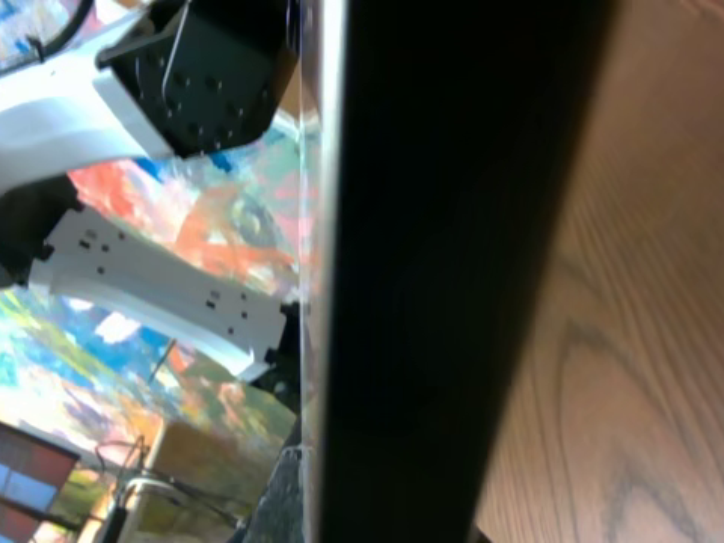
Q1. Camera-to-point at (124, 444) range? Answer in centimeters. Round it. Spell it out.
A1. one hundred sixty-five centimetres

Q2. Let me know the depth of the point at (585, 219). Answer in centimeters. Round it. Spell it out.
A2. forty-three centimetres

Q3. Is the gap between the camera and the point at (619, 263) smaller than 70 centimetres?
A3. yes

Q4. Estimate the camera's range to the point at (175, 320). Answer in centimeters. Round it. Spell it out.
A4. thirty-eight centimetres

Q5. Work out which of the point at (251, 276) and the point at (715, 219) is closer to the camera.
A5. the point at (715, 219)

